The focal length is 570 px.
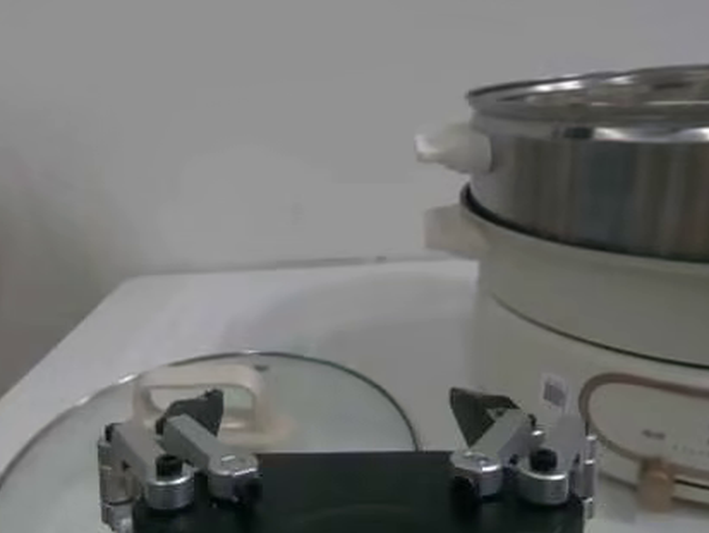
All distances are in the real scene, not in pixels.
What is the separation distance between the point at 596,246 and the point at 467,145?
102mm

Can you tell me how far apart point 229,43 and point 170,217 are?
22.9 centimetres

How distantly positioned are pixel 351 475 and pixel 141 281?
2.030 ft

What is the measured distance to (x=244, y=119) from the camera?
676mm

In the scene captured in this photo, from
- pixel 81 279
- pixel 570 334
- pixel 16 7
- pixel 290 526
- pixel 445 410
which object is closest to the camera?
pixel 290 526

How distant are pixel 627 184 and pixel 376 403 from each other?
24.1 centimetres

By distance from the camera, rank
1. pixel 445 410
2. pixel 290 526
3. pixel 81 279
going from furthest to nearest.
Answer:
pixel 81 279
pixel 445 410
pixel 290 526

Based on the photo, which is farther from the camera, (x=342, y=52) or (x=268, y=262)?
(x=268, y=262)

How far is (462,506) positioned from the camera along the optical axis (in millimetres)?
151

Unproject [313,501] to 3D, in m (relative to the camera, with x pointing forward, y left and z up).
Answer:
(0.151, 0.011, -0.063)

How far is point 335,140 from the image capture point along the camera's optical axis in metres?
0.685

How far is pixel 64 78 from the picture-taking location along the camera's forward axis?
658 mm

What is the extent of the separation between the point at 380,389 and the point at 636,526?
19.2 cm

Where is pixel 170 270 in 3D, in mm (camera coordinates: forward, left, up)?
(746, 249, -6)

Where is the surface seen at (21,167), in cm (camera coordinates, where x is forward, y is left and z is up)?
(69.6, 43.3, 12.8)

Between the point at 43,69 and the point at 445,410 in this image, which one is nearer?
the point at 445,410

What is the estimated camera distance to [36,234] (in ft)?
2.384

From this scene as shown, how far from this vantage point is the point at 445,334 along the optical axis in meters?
0.543

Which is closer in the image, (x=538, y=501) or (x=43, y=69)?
(x=538, y=501)

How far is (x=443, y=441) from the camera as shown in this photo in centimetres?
39.4

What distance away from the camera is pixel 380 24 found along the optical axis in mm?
639

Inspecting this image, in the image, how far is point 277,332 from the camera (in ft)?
1.850

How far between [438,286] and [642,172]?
0.386 meters
